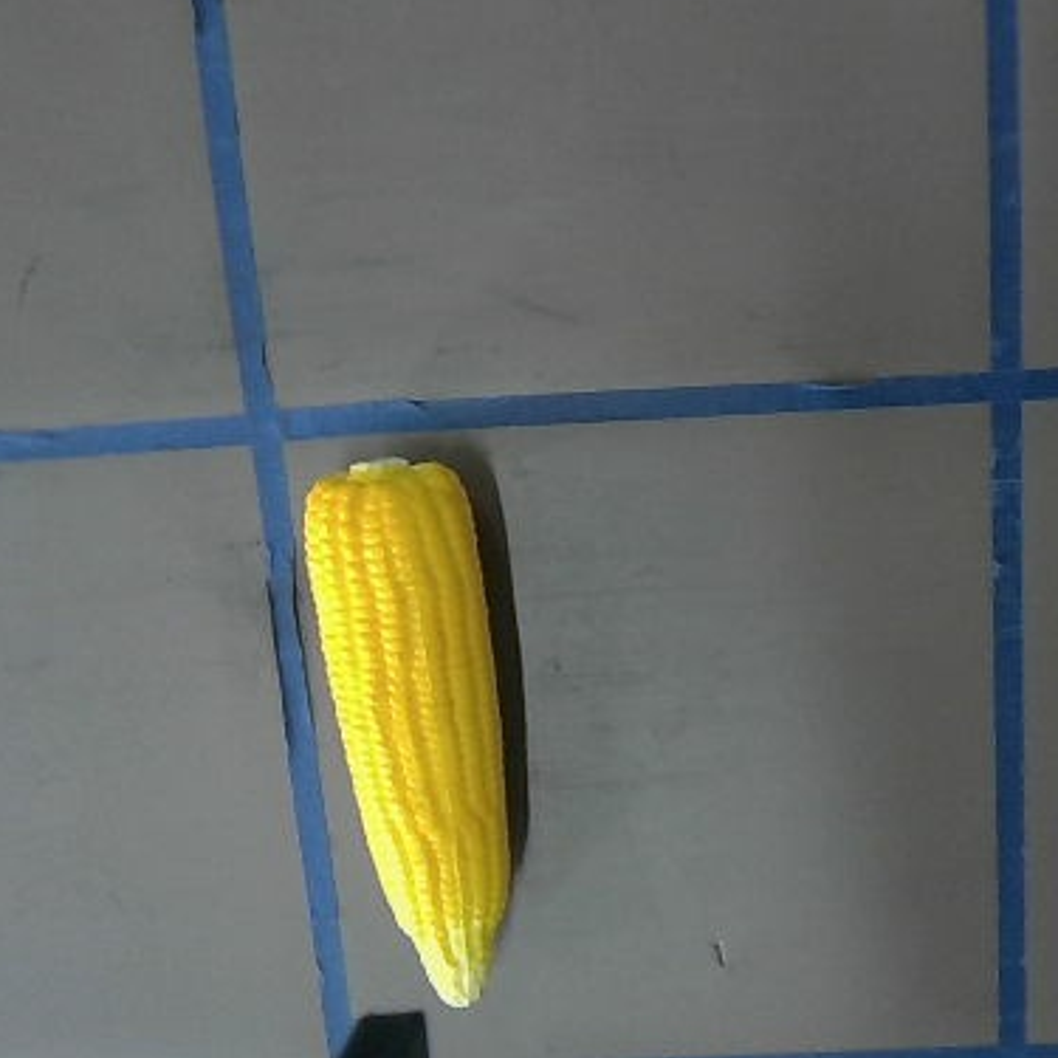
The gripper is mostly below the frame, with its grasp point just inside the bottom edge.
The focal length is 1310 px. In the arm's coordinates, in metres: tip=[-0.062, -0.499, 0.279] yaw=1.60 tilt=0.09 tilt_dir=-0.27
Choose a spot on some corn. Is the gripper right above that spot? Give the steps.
Corn: pixel (390, 534)
Going straight down, the gripper lands at: (776, 580)
Error right in the picture ≈ -0.115 m
Error up in the picture ≈ 0.023 m
Picture right, in the arm's axes = (cos(yaw), sin(yaw)) = (cos(1.60), sin(1.60)) = (-0.029, 1.000)
Picture up, in the arm's axes = (-sin(yaw), cos(yaw)) = (-1.000, -0.029)
Move = error right × picture right + error up × picture up = -0.115 × (-0.029, 1.000) + 0.023 × (-1.000, -0.029) = (-0.020, -0.116) m
Target = tip + move = (-0.062, -0.499) + (-0.020, -0.116) = (-0.082, -0.615) m
Length of the move = √((-0.020)² + (-0.116)²) = 0.118 m
Lined up (within 0.02 m)? 0.118 ≥ 0.02, so no
